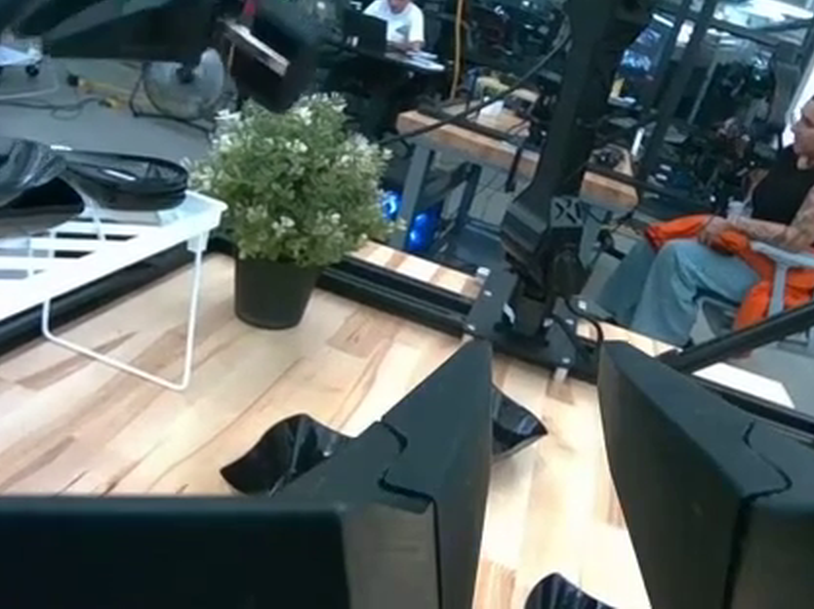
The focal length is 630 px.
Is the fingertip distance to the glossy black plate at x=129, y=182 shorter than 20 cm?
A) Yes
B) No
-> B
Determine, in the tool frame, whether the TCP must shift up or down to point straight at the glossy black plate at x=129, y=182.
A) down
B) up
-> A
